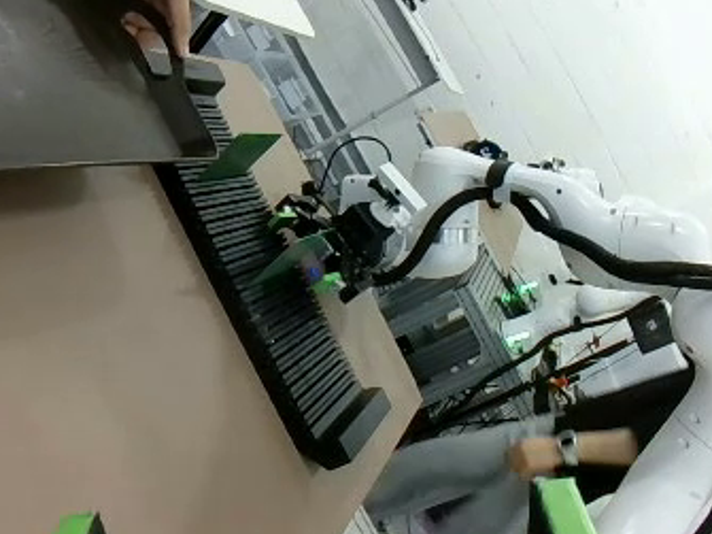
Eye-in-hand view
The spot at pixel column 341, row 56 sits 120 in from the camera.
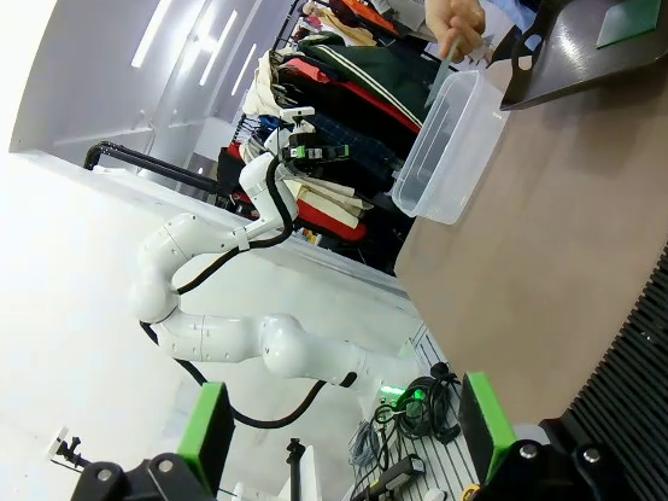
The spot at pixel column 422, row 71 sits 75 in from the camera.
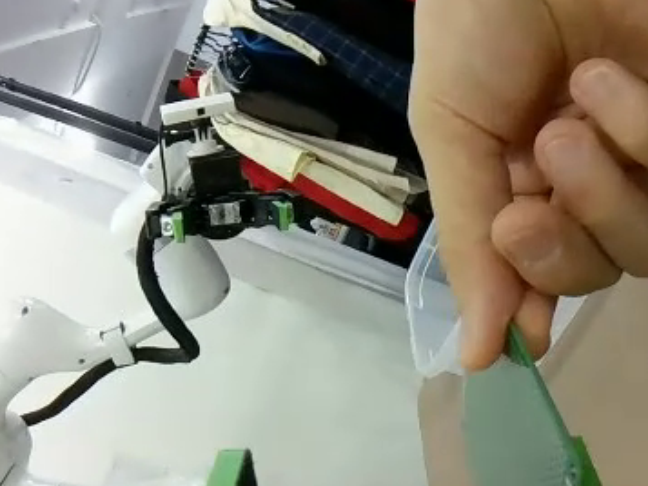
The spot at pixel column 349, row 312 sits 75 in from the camera.
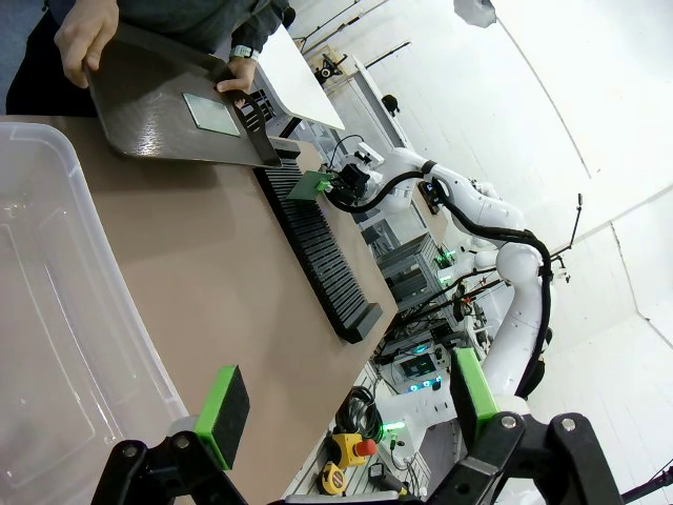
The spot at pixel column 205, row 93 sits 26 in from the camera.
